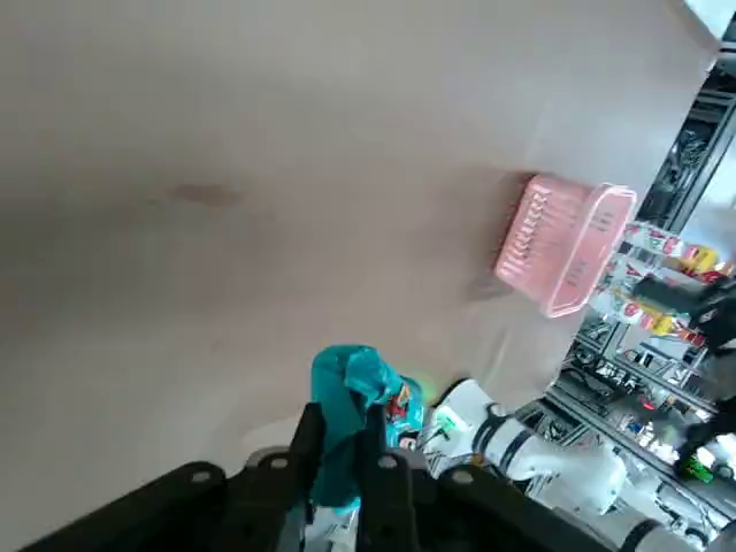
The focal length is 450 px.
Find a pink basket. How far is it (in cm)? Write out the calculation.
Location: (568, 224)
Opposite edges: (538, 301), (584, 185)
Span in the image = sqrt((584 - 538)^2 + (301 - 185)^2) = 125 px
True span: about 23.5 cm
Distance = focal length * true span / span in the image = 450 * 23.5 / 125 = 84.6 cm
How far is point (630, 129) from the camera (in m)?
1.08
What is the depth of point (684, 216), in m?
1.92
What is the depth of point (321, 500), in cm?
12.7
